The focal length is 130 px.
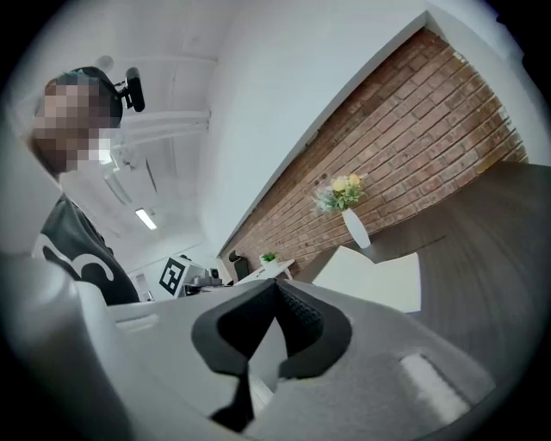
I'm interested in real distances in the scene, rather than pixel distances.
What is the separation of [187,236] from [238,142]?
154.57 inches

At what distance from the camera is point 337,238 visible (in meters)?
0.825

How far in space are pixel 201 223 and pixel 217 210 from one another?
7.559 ft

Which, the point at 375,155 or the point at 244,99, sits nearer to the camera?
the point at 375,155

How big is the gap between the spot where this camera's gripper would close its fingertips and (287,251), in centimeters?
120.0

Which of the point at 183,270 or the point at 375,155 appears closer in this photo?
the point at 183,270

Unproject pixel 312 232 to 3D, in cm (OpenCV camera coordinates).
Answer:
(27.6, 12.7, 97.0)

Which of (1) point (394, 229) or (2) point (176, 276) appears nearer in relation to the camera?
(2) point (176, 276)

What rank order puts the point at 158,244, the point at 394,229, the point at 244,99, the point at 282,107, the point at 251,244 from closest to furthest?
1. the point at 394,229
2. the point at 282,107
3. the point at 244,99
4. the point at 251,244
5. the point at 158,244

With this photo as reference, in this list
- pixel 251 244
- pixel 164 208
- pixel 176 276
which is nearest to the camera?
pixel 176 276

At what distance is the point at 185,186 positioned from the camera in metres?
2.689

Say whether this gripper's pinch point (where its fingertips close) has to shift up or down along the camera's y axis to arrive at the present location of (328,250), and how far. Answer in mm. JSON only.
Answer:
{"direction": "down", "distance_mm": 185}

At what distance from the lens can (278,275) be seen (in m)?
1.185

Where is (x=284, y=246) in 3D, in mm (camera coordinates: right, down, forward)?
(78, 304, 1281)

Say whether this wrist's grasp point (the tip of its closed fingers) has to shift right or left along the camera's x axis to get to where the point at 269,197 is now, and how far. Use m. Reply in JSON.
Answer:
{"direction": "left", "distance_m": 0.064}

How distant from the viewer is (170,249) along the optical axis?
3.352 meters

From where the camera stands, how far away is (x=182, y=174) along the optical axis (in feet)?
7.632

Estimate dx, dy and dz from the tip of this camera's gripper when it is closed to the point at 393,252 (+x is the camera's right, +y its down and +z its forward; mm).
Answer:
(425, 78, 260)

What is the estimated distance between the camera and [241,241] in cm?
209.9

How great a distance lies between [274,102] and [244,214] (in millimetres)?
1072

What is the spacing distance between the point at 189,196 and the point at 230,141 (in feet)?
8.793

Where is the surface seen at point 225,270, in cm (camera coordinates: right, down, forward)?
(-152.6, 161.9, 356.9)

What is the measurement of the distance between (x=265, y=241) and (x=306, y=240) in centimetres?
62.2

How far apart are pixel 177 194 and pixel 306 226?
127.47 inches

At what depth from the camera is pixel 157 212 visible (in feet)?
9.113

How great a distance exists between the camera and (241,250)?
88.04 inches

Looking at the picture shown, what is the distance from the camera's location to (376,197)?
1.907 feet
